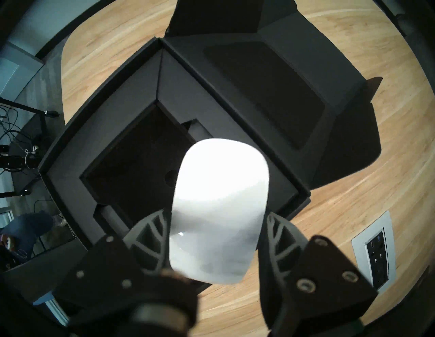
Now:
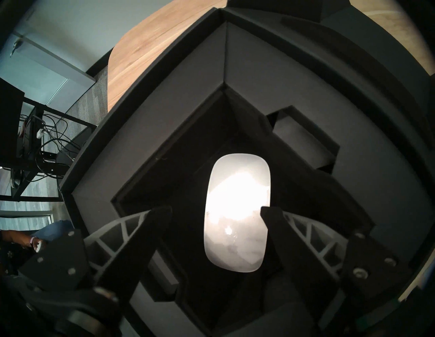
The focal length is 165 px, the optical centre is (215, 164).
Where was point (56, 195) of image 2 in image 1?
[12, 189]
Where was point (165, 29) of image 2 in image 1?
[116, 24]
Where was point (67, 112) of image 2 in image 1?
[16, 100]
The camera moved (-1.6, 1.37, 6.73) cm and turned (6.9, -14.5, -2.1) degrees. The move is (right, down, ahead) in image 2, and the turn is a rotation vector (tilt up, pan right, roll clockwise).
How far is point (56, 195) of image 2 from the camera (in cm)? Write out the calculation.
Same point in image 1: (12, 189)
Lens distortion: too large to triangulate
Estimated depth ~ 133.7 cm
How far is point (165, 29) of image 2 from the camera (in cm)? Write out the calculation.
Same point in image 1: (116, 24)
Lens distortion: too large to triangulate
Estimated depth ~ 33.9 cm
